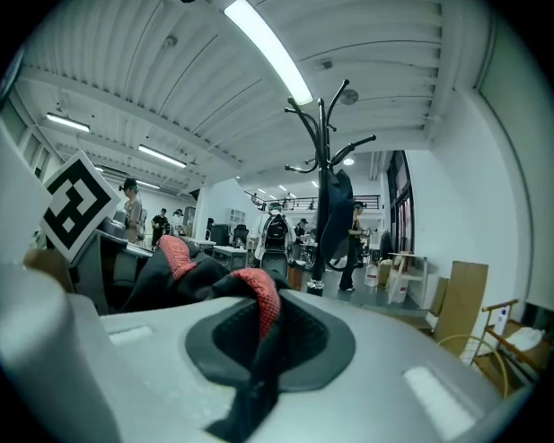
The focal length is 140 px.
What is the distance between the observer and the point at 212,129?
78.91 inches

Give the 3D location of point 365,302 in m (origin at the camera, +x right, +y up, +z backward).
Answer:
(1.337, -1.218, -1.638)

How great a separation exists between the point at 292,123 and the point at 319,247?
7.091 ft

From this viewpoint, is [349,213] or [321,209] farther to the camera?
[321,209]

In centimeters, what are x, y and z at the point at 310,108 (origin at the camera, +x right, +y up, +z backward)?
(46.6, 156.6, -153.1)

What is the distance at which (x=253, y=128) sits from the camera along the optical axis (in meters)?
1.990

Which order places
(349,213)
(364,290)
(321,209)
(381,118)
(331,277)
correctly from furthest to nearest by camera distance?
(331,277) → (364,290) → (381,118) → (321,209) → (349,213)

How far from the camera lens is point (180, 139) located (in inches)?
80.81

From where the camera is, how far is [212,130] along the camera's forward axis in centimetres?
203.2

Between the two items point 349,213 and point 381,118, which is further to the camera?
point 381,118

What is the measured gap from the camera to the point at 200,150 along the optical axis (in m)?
2.437

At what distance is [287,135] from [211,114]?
51.79 inches

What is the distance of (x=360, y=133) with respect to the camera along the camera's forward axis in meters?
1.759

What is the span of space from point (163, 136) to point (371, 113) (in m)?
3.752

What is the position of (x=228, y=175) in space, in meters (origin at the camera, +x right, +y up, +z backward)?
(-1.314, 1.258, -3.438)

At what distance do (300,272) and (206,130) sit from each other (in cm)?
294.2

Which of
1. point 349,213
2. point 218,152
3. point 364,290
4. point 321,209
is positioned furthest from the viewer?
point 218,152

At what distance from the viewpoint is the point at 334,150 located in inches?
81.50

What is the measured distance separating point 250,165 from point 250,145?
63.4 centimetres

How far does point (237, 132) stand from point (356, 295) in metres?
3.487

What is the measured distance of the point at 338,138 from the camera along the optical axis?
6.441 feet

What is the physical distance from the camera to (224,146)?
8.205ft

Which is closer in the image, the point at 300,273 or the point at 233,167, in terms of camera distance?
the point at 300,273
